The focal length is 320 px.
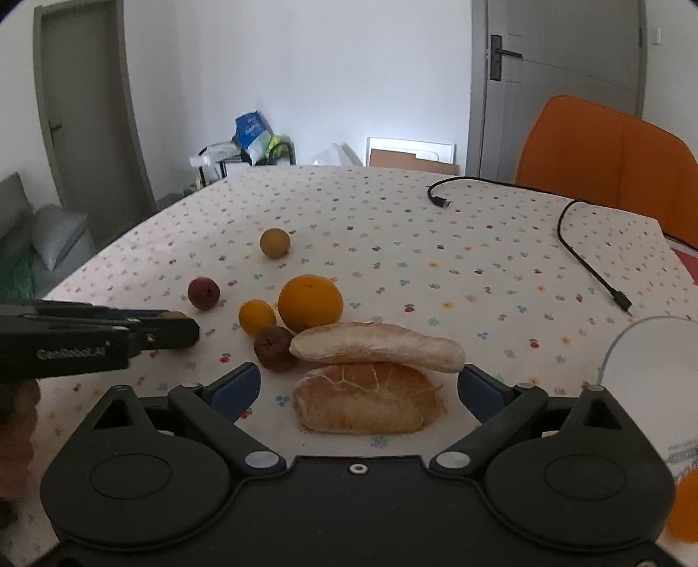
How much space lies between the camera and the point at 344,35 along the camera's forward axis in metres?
1.271

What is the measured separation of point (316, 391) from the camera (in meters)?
0.148

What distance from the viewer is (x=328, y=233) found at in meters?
0.302

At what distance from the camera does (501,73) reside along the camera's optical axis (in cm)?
112.3

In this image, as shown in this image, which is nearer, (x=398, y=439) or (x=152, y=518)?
(x=152, y=518)

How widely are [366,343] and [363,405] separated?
29 millimetres

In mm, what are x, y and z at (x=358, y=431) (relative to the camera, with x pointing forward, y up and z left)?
(142, -67, 0)

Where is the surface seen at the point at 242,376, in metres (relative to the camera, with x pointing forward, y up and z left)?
(0.111, -0.032, 0.042)

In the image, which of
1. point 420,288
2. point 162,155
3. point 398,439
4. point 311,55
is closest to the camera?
point 398,439

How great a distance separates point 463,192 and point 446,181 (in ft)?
0.097

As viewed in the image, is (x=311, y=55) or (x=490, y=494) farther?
(x=311, y=55)

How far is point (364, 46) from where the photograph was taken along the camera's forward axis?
128.3 centimetres

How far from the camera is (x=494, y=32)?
39.76 inches

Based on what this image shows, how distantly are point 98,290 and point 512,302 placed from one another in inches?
14.50

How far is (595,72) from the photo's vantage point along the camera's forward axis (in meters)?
0.913

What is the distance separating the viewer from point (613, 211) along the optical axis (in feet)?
1.117

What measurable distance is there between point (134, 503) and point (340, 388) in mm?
116
